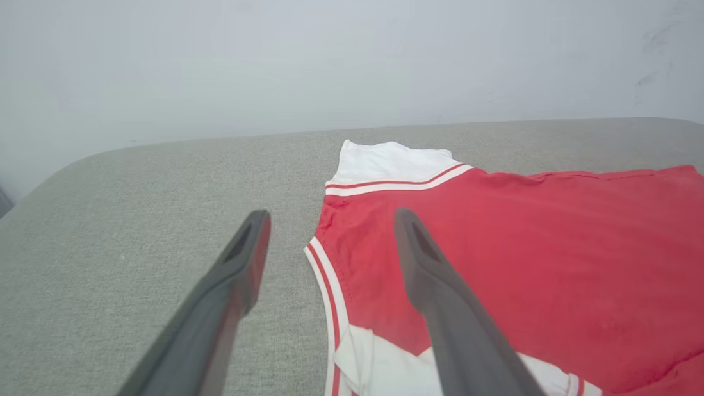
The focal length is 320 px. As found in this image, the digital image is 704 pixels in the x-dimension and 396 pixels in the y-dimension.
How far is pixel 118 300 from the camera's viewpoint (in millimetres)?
229

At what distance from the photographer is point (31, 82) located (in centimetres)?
53.3

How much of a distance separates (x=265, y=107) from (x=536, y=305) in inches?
22.06

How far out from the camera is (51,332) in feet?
0.688

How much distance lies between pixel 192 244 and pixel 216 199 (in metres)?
0.065

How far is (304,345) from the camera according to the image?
0.205 metres

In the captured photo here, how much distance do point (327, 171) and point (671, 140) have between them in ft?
1.664

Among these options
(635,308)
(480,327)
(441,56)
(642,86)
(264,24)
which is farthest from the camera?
(642,86)

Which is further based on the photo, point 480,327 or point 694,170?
point 694,170

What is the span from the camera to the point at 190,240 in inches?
10.91

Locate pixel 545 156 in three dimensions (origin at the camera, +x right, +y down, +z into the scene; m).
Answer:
(0.242, -0.053, 0.396)

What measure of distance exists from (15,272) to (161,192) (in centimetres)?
14.0

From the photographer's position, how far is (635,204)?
0.313m

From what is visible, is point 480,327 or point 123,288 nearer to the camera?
point 480,327

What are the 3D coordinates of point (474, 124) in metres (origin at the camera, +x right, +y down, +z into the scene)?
(0.188, -0.114, 0.488)

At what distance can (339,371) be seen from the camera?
193 millimetres

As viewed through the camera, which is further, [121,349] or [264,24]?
[264,24]

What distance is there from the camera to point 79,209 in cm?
32.2

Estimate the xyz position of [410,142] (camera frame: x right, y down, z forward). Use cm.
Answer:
(8.1, -7.7, 43.6)

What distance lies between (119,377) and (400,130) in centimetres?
42.1

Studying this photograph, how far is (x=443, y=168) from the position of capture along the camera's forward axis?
35.0cm

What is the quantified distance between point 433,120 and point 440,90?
6.6 cm

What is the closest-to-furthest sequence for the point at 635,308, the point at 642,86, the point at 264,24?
the point at 635,308, the point at 264,24, the point at 642,86
